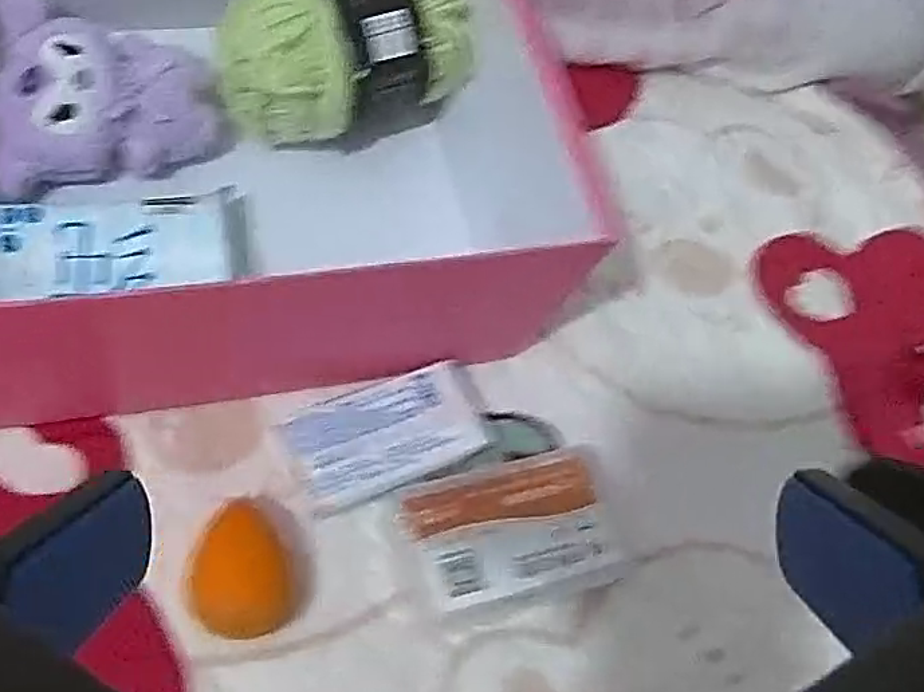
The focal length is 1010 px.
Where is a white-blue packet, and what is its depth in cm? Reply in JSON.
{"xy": [382, 447], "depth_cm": 40.1}
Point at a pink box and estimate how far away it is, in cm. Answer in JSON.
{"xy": [228, 346], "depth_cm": 35.8}
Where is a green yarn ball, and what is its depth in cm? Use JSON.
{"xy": [342, 58], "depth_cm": 43.4}
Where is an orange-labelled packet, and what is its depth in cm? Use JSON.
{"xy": [508, 527], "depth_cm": 38.6}
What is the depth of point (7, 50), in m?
0.42
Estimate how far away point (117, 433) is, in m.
0.39
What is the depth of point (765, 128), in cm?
59.6
